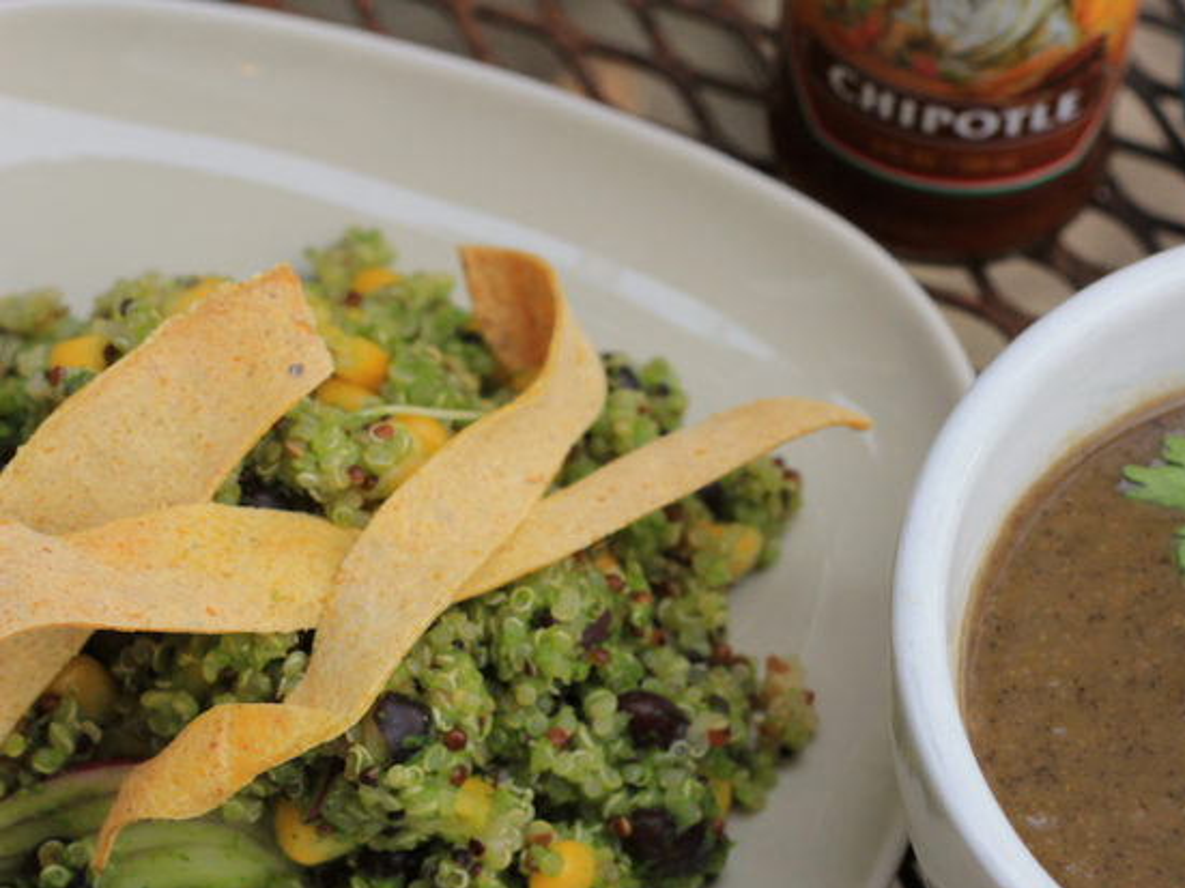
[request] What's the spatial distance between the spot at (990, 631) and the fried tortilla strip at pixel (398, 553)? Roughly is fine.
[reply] about 7 centimeters
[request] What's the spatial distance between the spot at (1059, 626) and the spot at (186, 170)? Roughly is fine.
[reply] about 16 centimeters
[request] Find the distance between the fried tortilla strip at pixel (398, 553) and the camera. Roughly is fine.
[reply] about 34 centimeters
